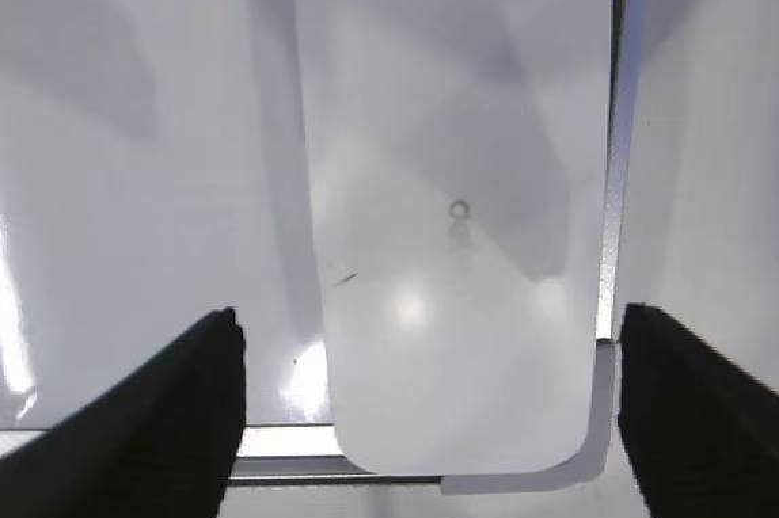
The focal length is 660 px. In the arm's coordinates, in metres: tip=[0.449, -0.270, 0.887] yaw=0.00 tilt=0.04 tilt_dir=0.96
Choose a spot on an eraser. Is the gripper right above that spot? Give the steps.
Eraser: at (455, 187)
Spot straight below the gripper: (426, 285)
Offset right in the image ≈ 0.006 m
Offset up in the image ≈ 0.022 m
Image right, in the arm's axes = (cos(yaw), sin(yaw)) = (cos(0.00), sin(0.00)) = (1.000, 0.000)
Image up, in the arm's axes = (-sin(yaw), cos(yaw)) = (0.000, 1.000)
Move = offset right × image right + offset up × image up = 0.006 × (1.000, 0.000) + 0.022 × (0.000, 1.000) = (0.006, 0.022) m
New position = tip + move = (0.449, -0.270) + (0.006, 0.022) = (0.455, -0.248) m
Length of the move = √(0.006² + 0.022²) = 0.023 m
Lined up (within 0.02 m)? 0.023 ≥ 0.02, so no
